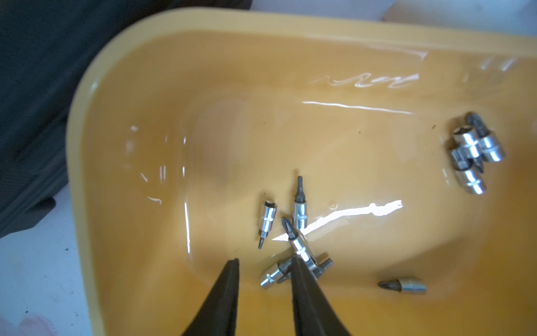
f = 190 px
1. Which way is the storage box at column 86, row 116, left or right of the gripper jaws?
The storage box at column 86, row 116 lies to the gripper's left.
